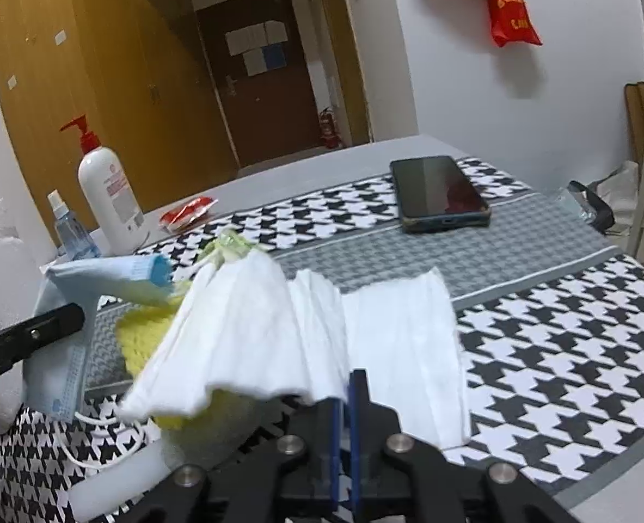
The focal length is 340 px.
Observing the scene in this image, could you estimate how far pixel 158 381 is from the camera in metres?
0.103

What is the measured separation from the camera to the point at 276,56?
3.197 metres

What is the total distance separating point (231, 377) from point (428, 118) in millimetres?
1335

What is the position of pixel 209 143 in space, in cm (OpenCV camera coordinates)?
(-102.5, -107.8, 278.4)

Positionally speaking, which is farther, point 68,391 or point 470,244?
point 470,244

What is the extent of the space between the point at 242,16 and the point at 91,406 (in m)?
3.979

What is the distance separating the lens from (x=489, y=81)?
1118 millimetres

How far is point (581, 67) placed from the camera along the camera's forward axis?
1.046 metres

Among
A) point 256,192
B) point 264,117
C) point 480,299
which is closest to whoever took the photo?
point 480,299

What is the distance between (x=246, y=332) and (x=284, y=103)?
3866mm

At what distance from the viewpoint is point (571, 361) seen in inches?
5.04

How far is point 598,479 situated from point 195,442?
17.8cm

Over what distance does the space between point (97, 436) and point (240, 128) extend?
3894mm

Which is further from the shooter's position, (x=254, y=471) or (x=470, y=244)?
(x=470, y=244)

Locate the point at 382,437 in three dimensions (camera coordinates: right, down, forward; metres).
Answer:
(0.016, 0.047, 0.080)

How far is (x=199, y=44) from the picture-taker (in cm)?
287.5

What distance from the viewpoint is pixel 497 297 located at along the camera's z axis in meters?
0.181

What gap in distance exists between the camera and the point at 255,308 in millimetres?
133

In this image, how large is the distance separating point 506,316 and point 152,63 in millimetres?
2384

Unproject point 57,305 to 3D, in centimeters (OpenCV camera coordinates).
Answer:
(-17.2, 2.3, 16.4)

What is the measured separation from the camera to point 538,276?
0.185m

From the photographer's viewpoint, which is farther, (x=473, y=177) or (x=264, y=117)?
(x=264, y=117)

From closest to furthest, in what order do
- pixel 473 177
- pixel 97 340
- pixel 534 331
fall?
pixel 534 331, pixel 97 340, pixel 473 177
